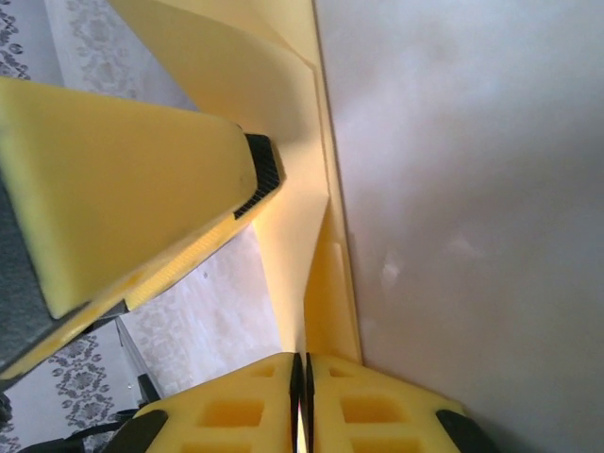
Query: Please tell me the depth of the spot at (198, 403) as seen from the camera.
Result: Depth: 0.067 m.
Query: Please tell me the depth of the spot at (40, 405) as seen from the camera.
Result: Depth: 0.573 m.
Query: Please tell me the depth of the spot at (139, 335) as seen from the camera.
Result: Depth: 0.417 m.
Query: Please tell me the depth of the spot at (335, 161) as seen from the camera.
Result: Depth: 0.079 m.
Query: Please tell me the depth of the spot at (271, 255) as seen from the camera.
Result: Depth: 0.110 m.
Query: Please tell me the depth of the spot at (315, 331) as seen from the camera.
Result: Depth: 0.095 m.
